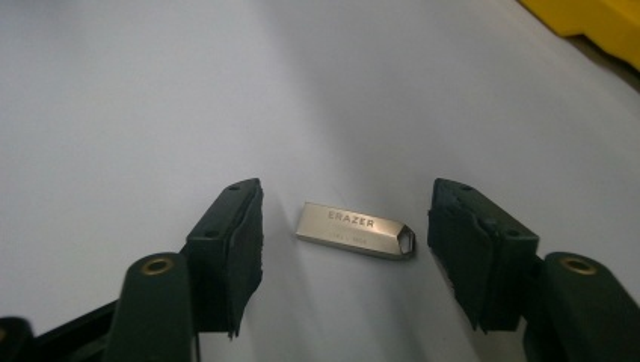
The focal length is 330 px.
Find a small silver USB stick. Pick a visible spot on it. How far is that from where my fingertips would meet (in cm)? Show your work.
Where the fingertips would meet: at (345, 200), depth ≈ 11.2 cm
Small silver USB stick: at (355, 230), depth ≈ 11.0 cm
Ahead = object depth - fingertip depth = 11.0 - 11.2 = -0.2 cm
Right of the fingertips ≈ 0.3 cm
Down from the fingertips ≈ 1.0 cm
Straight-line distance = √(ahead² + right² + down²) = √((-0.2)² + 0.3² + 1.0²) = 1.1 cm
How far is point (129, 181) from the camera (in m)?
0.117
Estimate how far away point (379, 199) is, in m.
0.118
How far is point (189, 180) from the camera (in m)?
0.119
